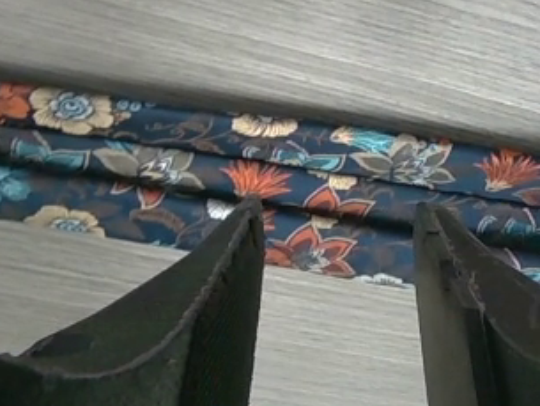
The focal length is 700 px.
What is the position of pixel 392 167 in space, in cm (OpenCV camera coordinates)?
(4.0, -1.1, 22.2)

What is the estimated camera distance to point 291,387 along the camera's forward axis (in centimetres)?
30.5

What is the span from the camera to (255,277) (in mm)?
129

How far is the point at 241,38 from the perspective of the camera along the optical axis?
0.648ft

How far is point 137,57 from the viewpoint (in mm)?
204

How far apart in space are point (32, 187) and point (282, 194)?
0.075 metres

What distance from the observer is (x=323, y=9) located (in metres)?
0.190

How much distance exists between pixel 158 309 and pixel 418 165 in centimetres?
14.7

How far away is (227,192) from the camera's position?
22.6cm

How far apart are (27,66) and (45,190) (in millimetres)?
38

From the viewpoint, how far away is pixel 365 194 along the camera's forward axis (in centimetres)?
22.5

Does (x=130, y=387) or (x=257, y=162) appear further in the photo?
(x=257, y=162)

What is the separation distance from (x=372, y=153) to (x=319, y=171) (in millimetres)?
18

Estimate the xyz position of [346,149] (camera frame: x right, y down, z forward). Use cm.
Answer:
(2.4, -1.7, 21.7)

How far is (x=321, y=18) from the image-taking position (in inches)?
7.53

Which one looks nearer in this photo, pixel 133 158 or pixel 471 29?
pixel 471 29

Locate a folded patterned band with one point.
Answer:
(378, 176)

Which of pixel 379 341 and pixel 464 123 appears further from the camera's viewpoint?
pixel 379 341
